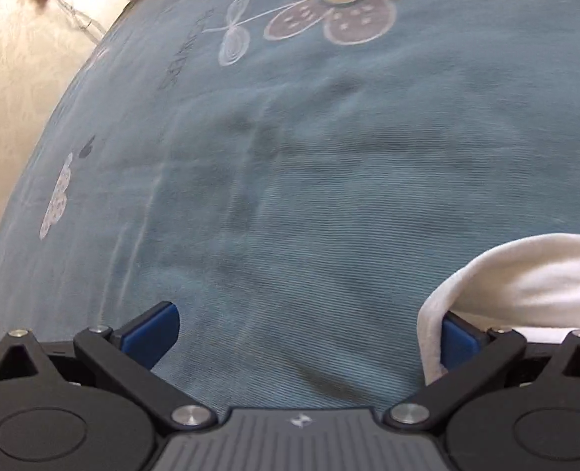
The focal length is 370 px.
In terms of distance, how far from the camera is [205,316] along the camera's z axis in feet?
0.758

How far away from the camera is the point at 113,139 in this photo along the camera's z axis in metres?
0.413

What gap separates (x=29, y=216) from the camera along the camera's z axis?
510 millimetres

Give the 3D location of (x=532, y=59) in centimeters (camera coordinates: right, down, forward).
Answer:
(14.9, -10.7, 17.4)

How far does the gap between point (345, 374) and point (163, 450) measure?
131mm

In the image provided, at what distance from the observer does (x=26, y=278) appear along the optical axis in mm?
431

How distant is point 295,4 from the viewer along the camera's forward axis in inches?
12.76

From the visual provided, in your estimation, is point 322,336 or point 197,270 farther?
point 197,270

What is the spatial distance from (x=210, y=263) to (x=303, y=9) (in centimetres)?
25.6

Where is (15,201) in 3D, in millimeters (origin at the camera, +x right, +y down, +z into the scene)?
(-573, -63, 619)

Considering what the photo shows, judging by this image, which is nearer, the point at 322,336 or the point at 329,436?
the point at 329,436

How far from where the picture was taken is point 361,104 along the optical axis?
0.754 feet

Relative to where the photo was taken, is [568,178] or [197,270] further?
[197,270]

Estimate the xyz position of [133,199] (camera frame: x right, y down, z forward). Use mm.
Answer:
(-149, -33, 331)

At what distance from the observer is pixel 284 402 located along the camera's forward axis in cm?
18.2

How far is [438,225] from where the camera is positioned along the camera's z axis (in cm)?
17.5

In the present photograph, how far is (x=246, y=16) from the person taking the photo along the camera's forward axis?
36.4 centimetres

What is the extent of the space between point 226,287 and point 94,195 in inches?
9.96

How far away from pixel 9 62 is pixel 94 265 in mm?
1225

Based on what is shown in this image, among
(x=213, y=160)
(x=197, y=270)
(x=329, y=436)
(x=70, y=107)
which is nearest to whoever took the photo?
(x=329, y=436)

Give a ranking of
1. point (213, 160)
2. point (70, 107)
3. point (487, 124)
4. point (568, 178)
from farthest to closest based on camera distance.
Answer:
1. point (70, 107)
2. point (213, 160)
3. point (487, 124)
4. point (568, 178)

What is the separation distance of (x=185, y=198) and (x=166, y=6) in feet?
1.583
